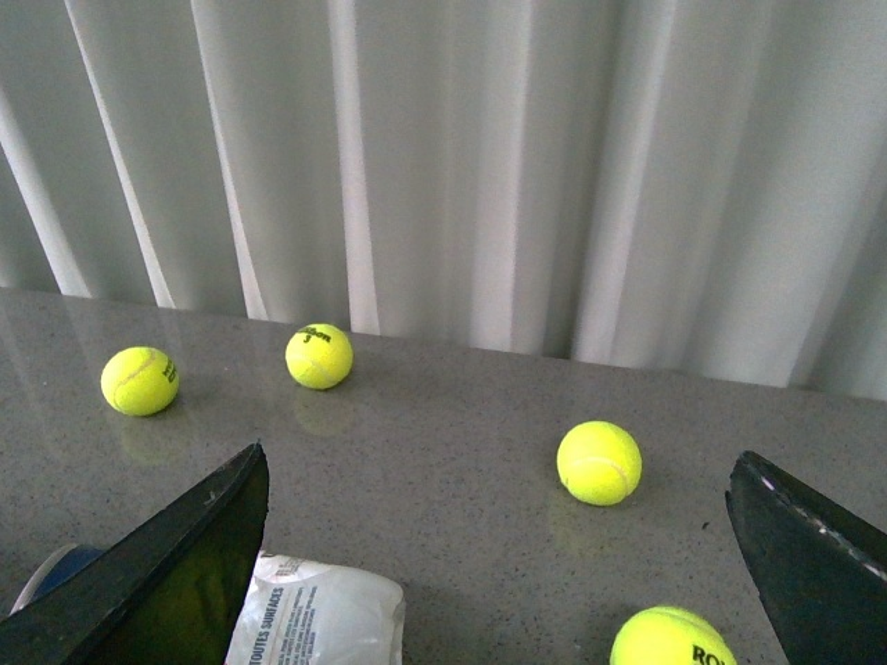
measured fingertip distance to the yellow tennis ball at (599, 456)	35.5 cm
